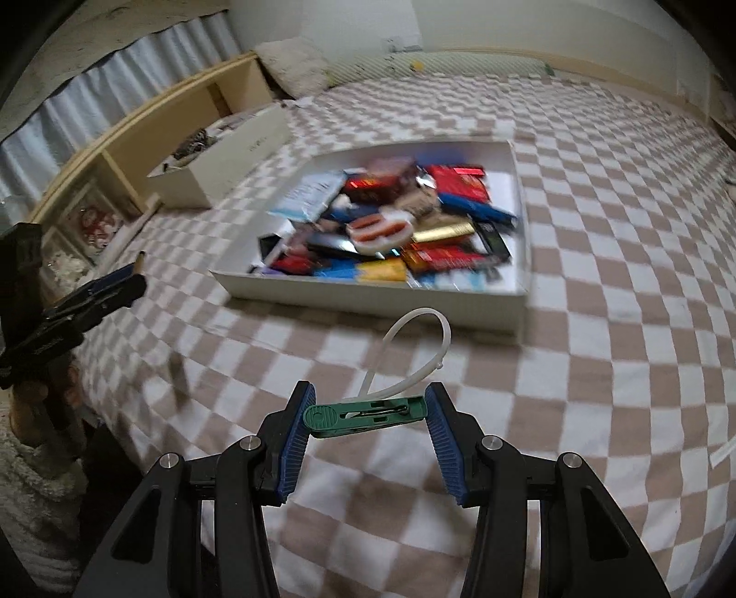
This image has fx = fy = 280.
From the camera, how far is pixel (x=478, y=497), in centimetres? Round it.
6

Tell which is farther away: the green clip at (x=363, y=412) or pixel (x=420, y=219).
pixel (x=420, y=219)

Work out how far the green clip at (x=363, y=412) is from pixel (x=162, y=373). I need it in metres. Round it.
0.28

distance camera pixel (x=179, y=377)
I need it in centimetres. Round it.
25

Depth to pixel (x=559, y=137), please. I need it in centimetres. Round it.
35

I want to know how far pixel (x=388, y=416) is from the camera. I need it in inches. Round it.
4

